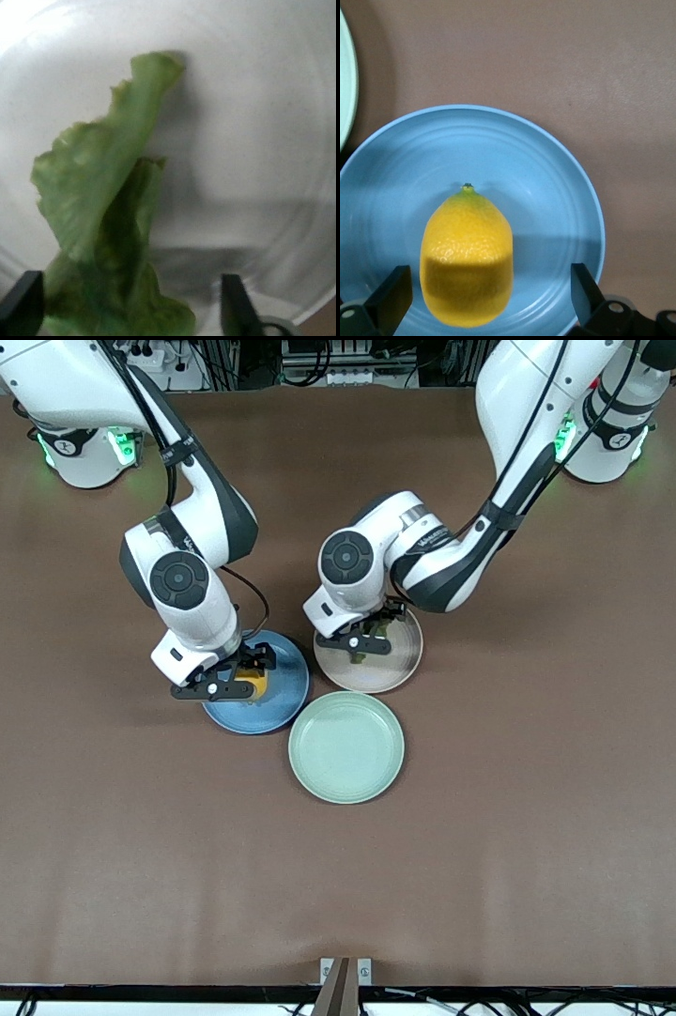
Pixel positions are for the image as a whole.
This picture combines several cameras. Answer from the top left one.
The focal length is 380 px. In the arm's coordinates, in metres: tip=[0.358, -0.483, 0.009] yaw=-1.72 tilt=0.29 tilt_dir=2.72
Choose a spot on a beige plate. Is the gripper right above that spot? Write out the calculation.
Beige plate: at (280, 63)
Going straight down, the gripper lands at: (131, 298)
Error right in the picture ≈ 0.056 m
Error up in the picture ≈ 0.098 m
Picture right, in the arm's axes = (cos(yaw), sin(yaw)) = (cos(-1.72), sin(-1.72)) = (-0.149, -0.989)
Picture up, in the arm's axes = (-sin(yaw), cos(yaw)) = (0.989, -0.149)
Move = error right · picture right + error up · picture up = 0.056 · (-0.149, -0.989) + 0.098 · (0.989, -0.149) = (0.089, -0.070) m
Goal = tip + move = (0.358, -0.483) + (0.089, -0.070) = (0.447, -0.553) m
Distance to move = √(0.089² + (-0.070)²) = 0.113 m
Lined up (within 0.02 m)? 0.113 ≥ 0.02, so no
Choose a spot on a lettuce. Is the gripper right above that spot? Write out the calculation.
Lettuce: at (105, 240)
Going straight down, the gripper lands at: (131, 298)
Error right in the picture ≈ -0.004 m
Error up in the picture ≈ 0.046 m
Picture right, in the arm's axes = (cos(yaw), sin(yaw)) = (cos(-1.72), sin(-1.72)) = (-0.149, -0.989)
Picture up, in the arm's axes = (-sin(yaw), cos(yaw)) = (0.989, -0.149)
Move = error right · picture right + error up · picture up = -0.004 · (-0.149, -0.989) + 0.046 · (0.989, -0.149) = (0.046, -0.003) m
Goal = tip + move = (0.358, -0.483) + (0.046, -0.003) = (0.404, -0.486) m
Distance to move = √(0.046² + (-0.003)²) = 0.046 m
Lined up (within 0.02 m)? 0.046 ≥ 0.02, so no
